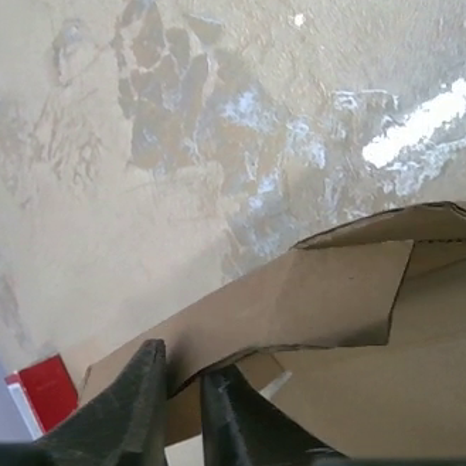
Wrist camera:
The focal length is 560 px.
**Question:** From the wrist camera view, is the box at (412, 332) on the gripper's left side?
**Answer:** No

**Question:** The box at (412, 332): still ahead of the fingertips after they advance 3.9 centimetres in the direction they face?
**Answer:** No

